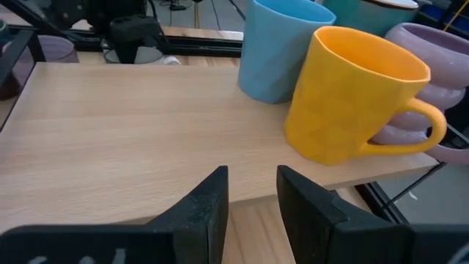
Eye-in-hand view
How far away along the pointing direction is the blue mug at pixel (283, 21) from the gripper fingertips? Answer: That'd be 13.7 cm.
Tell me the horizontal and vertical moves to align the end effector with the blue mug at pixel (283, 21). Answer: Jog 3.5 cm to the right and 7.5 cm up.
closer to the fingers: the lilac mug at pixel (438, 47) or the handle at pixel (415, 105) Answer: I'd say the handle.
